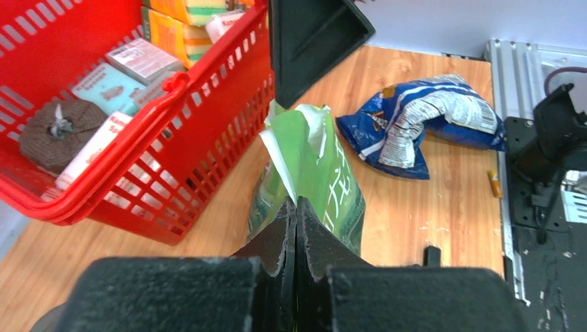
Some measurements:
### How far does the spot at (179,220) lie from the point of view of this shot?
Maybe 0.401 m.

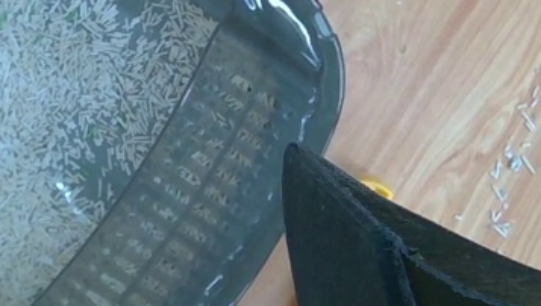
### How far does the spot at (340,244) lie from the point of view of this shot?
Maybe 0.113 m.

